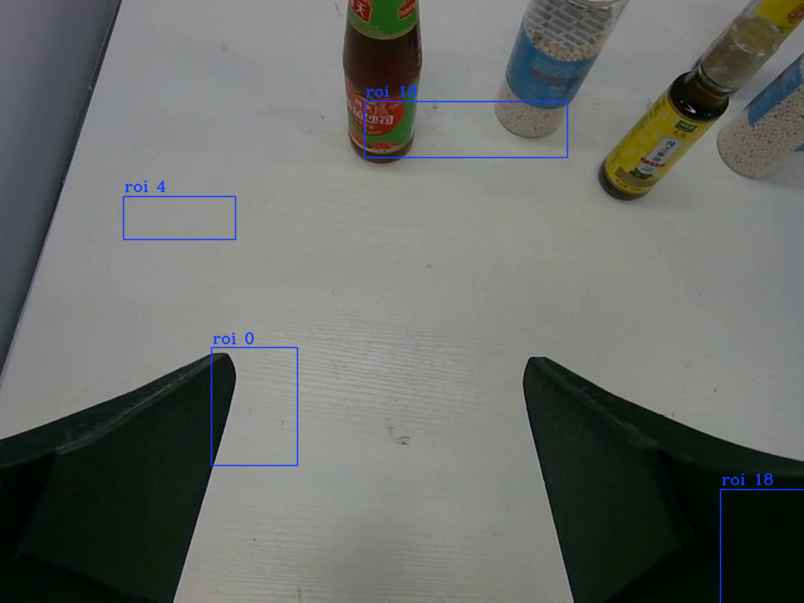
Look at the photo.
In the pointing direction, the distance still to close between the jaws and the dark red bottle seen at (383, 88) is 220 mm.
